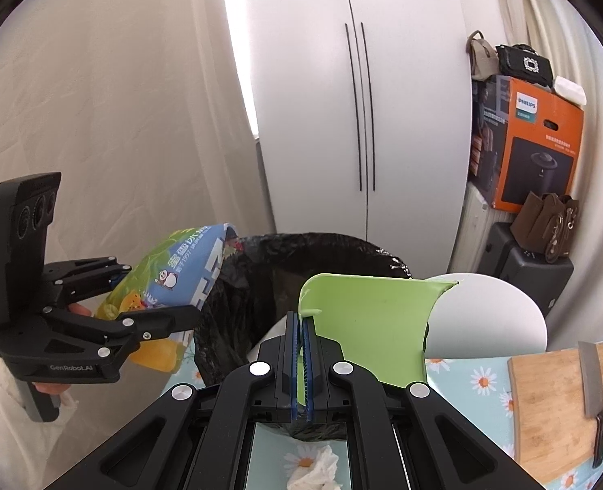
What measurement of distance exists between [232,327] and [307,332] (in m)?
0.213

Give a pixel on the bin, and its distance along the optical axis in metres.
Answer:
[314,255], 0.344 metres

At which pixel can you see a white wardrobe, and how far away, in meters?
(359,110), 0.936 meters

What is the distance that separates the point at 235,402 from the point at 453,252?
4.756ft

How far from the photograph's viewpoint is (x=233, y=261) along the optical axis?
0.974 feet

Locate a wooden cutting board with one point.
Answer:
(553, 400)

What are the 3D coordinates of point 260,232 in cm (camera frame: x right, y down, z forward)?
(-20.5, -6.2, 123.0)

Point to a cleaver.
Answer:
(592, 385)

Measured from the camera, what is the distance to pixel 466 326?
1.209 feet

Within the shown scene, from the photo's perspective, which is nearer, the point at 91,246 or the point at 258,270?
the point at 258,270

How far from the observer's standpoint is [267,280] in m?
0.340

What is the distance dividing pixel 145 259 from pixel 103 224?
409 millimetres

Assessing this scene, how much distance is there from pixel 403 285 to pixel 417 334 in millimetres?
32

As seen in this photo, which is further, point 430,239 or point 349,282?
point 430,239

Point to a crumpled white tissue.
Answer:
(314, 486)

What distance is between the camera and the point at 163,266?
0.454ft

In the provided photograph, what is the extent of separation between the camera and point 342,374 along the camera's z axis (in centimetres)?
7.2

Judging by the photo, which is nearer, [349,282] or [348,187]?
[349,282]

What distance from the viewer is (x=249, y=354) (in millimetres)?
321

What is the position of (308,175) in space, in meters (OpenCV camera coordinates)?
(0.034, -0.337, 1.173)

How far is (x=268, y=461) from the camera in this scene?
0.782 feet

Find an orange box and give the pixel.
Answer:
[534,151]

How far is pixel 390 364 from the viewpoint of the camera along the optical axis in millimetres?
123
